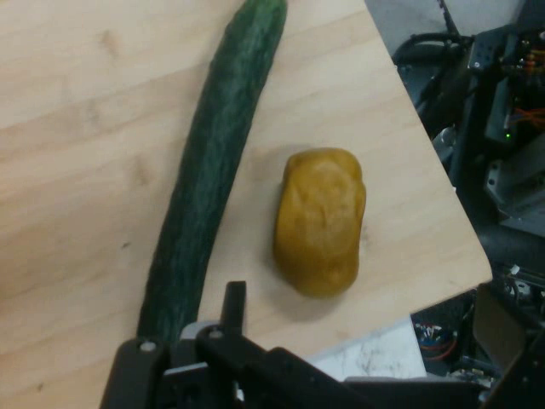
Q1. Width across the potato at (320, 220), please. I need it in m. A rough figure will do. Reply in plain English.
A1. The potato at (320, 220) measures 0.05 m across.

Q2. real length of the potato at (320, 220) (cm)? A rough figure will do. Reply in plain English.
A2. End to end, the potato at (320, 220) spans about 9 cm.

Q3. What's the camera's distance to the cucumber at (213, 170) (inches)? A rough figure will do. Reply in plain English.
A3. Looking through the camera, the cucumber at (213, 170) is about 13 in away.

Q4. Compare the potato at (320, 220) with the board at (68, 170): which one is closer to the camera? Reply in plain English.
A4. Of the potato at (320, 220) and the board at (68, 170), the one in front from the camera's view is the potato.

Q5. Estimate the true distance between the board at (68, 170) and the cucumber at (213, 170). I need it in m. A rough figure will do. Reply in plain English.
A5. The board at (68, 170) and the cucumber at (213, 170) are 0.10 m apart.

